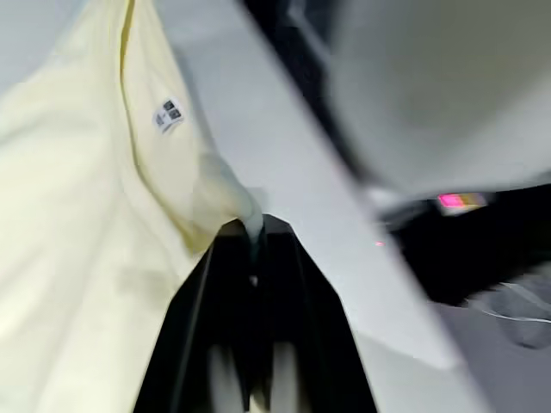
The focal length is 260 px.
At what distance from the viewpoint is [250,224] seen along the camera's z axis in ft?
0.280

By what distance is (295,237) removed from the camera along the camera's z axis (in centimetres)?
7.9

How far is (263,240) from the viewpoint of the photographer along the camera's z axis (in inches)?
3.03

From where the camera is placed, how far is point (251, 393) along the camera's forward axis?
0.206 ft

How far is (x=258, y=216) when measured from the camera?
0.088 metres

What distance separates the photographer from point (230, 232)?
3.13 inches
